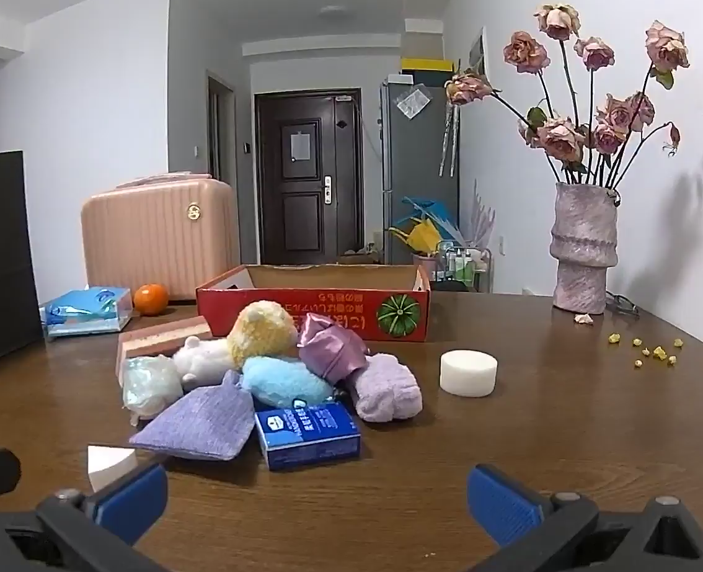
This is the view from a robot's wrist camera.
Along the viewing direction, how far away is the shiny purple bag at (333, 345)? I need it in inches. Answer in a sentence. The camera is 16 inches from the shiny purple bag at (333, 345).
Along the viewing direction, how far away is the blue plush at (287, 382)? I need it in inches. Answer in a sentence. The camera is 15 inches from the blue plush at (287, 382).
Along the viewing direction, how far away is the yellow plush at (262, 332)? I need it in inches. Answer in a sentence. The camera is 17 inches from the yellow plush at (262, 332).
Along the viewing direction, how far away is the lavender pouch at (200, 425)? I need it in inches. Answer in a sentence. The camera is 13 inches from the lavender pouch at (200, 425).
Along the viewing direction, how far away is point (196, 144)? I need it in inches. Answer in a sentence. The camera is 135 inches from point (196, 144).
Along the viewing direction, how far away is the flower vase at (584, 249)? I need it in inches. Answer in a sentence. The camera is 30 inches from the flower vase at (584, 249).
